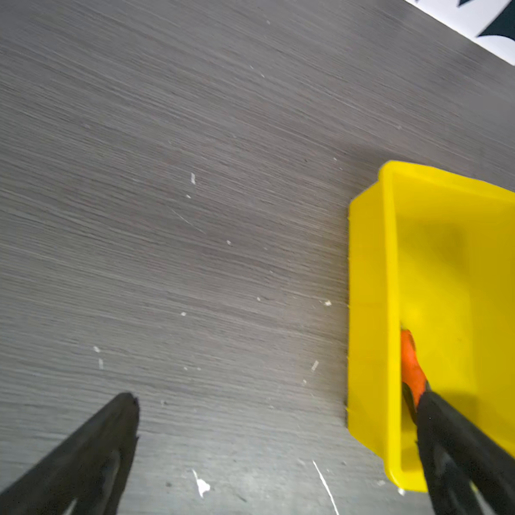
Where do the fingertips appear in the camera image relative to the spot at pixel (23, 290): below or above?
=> Below
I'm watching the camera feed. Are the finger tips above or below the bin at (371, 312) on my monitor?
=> Below
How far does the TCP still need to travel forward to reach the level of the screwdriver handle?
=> 14.9 centimeters
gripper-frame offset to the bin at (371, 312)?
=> Right by 9.2 centimeters; down by 6.8 centimeters; forward by 13.8 centimeters
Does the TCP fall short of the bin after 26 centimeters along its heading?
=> No
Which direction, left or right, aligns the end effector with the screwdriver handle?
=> Right
